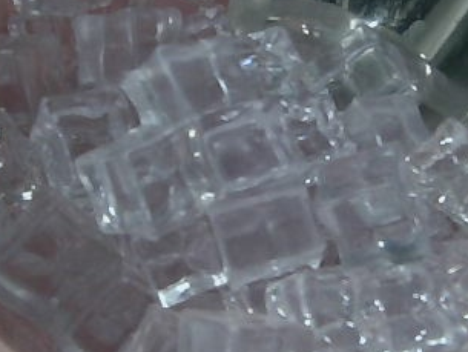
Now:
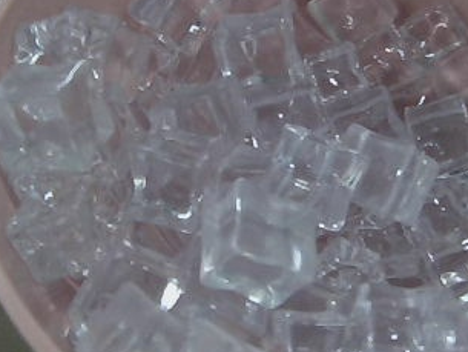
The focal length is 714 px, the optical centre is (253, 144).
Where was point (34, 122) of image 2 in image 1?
moved
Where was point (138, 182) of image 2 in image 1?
moved
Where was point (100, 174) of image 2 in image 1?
moved
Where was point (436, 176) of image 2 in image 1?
moved
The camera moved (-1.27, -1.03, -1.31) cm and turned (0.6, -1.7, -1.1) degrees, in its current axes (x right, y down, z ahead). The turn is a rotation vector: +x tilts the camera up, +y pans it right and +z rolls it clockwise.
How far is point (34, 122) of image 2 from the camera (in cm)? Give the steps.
In image 1: it moved, so can't triangulate
Estimated depth ≈ 18.8 cm
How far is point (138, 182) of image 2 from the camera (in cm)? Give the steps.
In image 1: it moved, so can't triangulate
Estimated depth ≈ 20.5 cm
